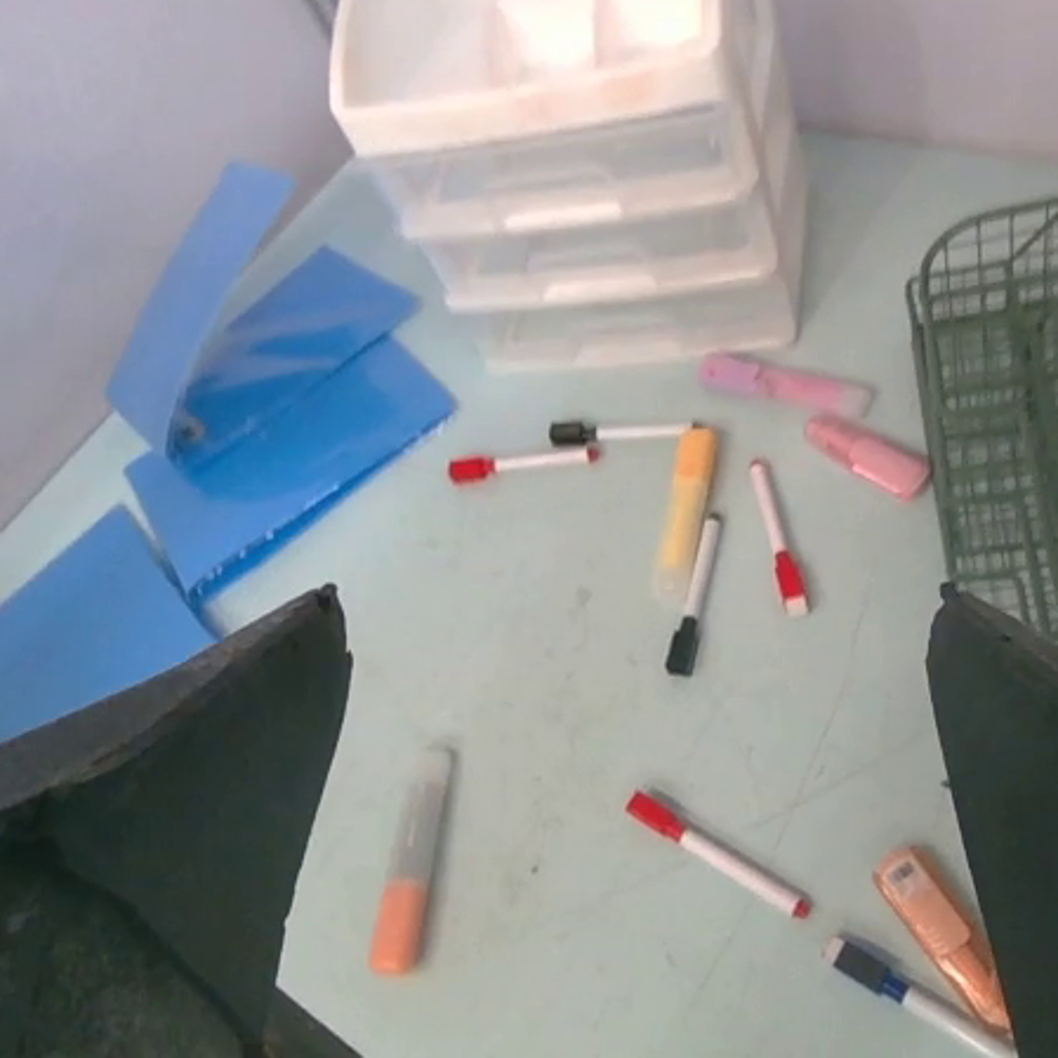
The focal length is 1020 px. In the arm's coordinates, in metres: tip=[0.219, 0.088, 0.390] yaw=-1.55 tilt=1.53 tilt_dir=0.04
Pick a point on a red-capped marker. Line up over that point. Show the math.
Red-capped marker: pixel (642, 809)
Where the gripper would land: (886, 1023)
Error right in the image ~ -0.109 m
Error up in the image ~ 0.101 m
Image right, in the arm's axes = (cos(yaw), sin(yaw)) = (cos(-1.55), sin(-1.55)) = (0.021, -1.000)
Image up, in the arm's axes = (-sin(yaw), cos(yaw)) = (1.000, 0.021)
Move = error right * image right + error up * image up = -0.109 * (0.021, -1.000) + 0.101 * (1.000, 0.021) = (0.099, 0.111) m
New position = tip + move = (0.219, 0.088) + (0.099, 0.111) = (0.318, 0.199) m
Length of the move = sqrt(0.099**2 + 0.111**2) = 0.149 m
Lined up to begin with (within 0.02 m)? 0.149 >= 0.02, so no
